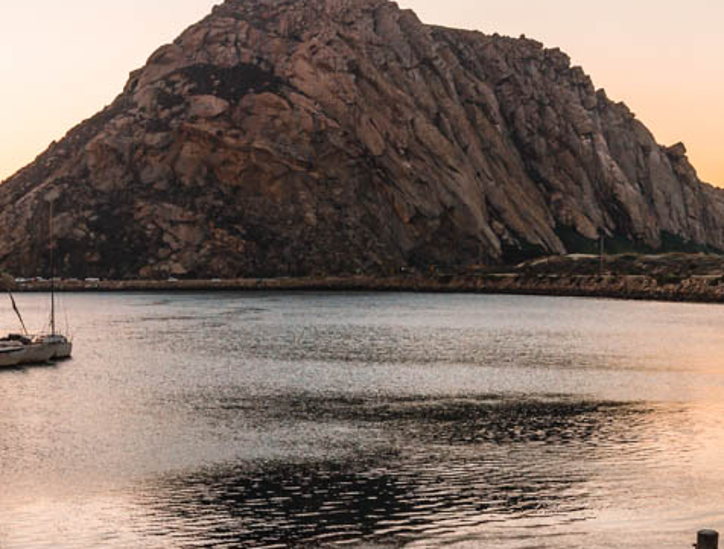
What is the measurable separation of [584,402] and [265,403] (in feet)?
52.3

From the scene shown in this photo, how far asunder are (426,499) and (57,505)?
33.8ft

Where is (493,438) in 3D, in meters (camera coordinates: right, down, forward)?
(5.06, 6.36, 43.02)

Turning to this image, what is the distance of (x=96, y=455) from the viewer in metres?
40.3

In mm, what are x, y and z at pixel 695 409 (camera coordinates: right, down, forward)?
(15419, 6294, 51961)

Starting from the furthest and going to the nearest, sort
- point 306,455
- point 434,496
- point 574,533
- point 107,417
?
point 107,417 → point 306,455 → point 434,496 → point 574,533

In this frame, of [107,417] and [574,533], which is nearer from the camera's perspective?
[574,533]

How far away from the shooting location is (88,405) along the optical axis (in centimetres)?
5750

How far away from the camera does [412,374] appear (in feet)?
235

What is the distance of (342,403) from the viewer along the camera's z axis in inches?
2210

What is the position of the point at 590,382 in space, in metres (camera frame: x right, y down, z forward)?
(13.29, 6.32, 65.14)

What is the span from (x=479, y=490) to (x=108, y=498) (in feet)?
34.9

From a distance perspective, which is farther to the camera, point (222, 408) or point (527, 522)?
point (222, 408)

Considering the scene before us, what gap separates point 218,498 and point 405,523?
657cm

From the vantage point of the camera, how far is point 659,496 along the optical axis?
30959 mm

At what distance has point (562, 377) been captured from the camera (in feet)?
223

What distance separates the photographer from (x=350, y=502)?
99.0 ft

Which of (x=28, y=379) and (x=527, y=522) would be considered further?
(x=28, y=379)

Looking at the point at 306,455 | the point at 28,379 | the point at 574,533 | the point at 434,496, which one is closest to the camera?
the point at 574,533

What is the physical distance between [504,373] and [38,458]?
3775 cm

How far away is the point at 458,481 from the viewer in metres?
33.5

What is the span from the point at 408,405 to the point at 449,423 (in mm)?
7439

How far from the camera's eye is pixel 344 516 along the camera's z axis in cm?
2825
